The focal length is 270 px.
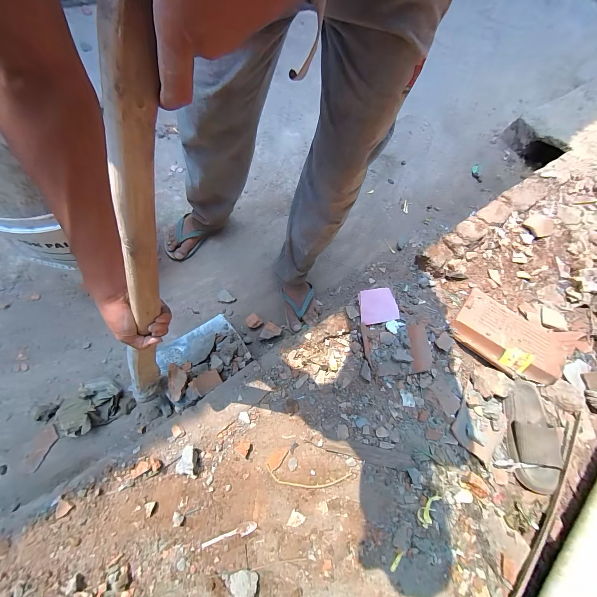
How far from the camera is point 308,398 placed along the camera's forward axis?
69.9cm

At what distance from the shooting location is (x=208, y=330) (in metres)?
0.763

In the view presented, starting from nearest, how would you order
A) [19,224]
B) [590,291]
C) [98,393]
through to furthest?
[19,224], [98,393], [590,291]

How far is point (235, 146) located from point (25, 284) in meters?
0.755

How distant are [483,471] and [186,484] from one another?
0.685 m

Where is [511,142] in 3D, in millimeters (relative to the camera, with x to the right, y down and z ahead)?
(1036, -757, 1329)

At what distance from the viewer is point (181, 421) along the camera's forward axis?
0.623 metres

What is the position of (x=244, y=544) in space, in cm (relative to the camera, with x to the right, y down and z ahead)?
(-11.1, 50.5, 56.2)

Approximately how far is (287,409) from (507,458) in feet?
1.763

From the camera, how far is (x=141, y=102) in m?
0.203

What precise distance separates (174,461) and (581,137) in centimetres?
196.4

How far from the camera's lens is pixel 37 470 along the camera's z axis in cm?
63.4

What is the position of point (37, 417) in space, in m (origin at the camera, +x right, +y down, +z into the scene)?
(-0.636, 0.290, 0.668)

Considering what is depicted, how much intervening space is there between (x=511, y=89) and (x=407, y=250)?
1445 millimetres

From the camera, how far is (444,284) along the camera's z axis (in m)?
0.913

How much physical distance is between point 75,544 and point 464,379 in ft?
3.095

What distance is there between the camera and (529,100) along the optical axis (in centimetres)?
153.8

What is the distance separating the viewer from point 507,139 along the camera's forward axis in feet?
4.371

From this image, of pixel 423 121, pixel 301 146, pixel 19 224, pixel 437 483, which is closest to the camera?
pixel 19 224

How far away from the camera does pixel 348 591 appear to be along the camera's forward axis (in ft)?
1.800

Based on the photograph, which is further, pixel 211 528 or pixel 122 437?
pixel 122 437

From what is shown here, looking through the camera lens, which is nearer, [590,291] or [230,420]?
[230,420]

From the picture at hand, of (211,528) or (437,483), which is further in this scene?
(437,483)
